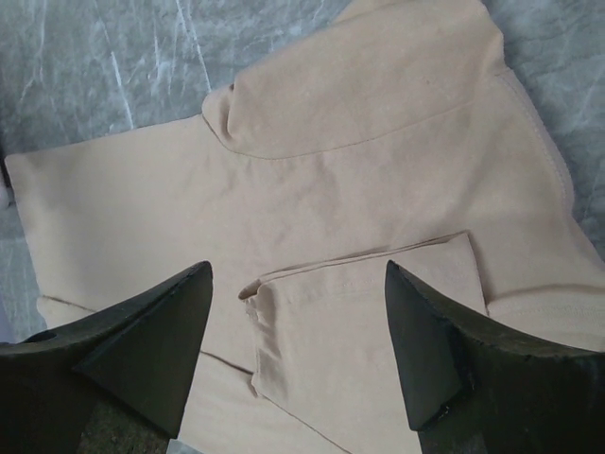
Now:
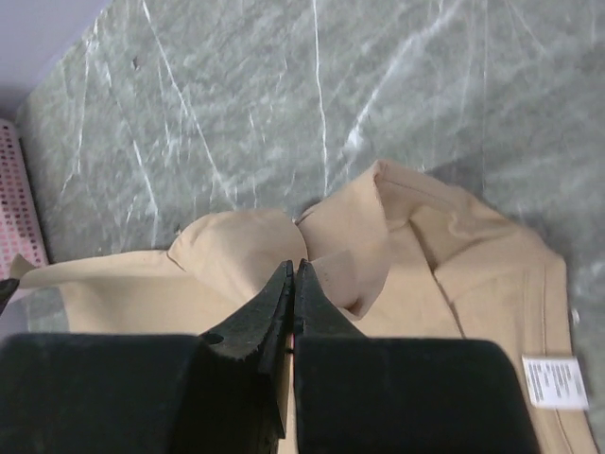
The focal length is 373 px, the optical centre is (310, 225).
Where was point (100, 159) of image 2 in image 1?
[68, 67]
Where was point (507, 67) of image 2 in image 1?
out of view
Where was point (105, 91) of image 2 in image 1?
out of view
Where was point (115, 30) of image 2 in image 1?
out of view
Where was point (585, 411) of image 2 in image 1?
out of view
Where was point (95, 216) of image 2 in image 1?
[61, 138]
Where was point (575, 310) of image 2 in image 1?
out of view
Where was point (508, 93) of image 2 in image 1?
out of view
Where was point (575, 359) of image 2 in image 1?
out of view
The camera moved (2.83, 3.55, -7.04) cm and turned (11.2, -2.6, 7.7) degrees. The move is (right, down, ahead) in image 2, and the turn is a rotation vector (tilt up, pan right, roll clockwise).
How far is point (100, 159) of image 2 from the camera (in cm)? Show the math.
In image 1: (68, 67)
Lens distortion: small
Without the rotation = (68, 67) rotated by (-11.2, 2.6, -7.7) degrees = (90, 180)
Parallax in y = 180 - 159 = 21 px
Pixels from centre = 180 - 225 = -45 px
Depth = (focal length * move down - pixels from centre * move ahead) / parallax = (373 * 3.55 - (-45) * (-7.04)) / 21 = (1324.15 - 316.8) / 21 = 1007.35 / 21 = 48.0 cm
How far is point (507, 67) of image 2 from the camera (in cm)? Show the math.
In image 1: out of view, so can't triangulate
Estimated depth ≈ 22.7 cm
